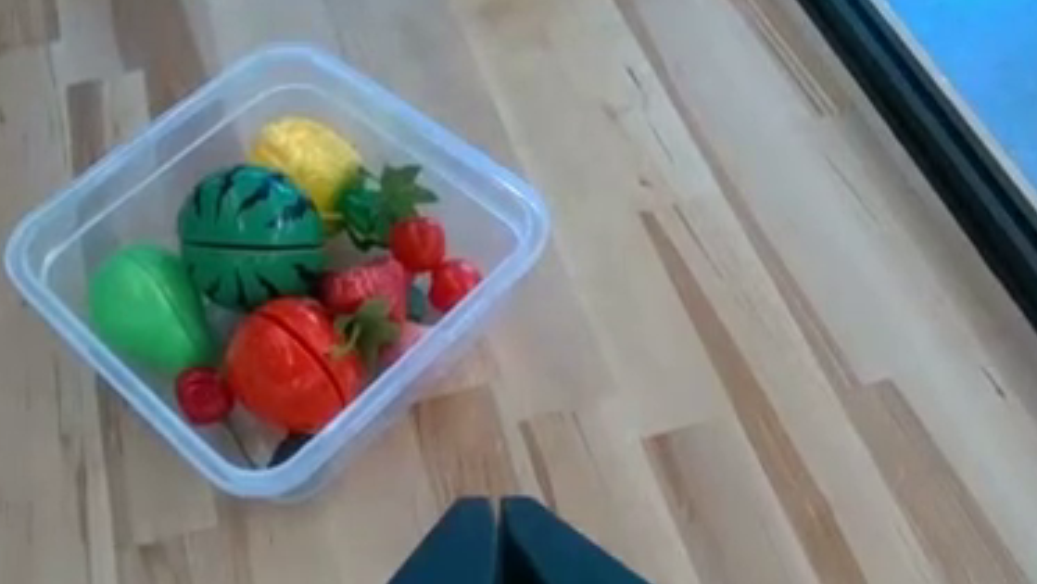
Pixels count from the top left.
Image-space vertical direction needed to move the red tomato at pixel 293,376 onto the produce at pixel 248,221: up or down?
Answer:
up
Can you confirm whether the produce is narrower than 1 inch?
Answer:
No
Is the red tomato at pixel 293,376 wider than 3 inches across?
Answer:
No
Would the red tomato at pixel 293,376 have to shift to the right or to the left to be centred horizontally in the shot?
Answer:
right
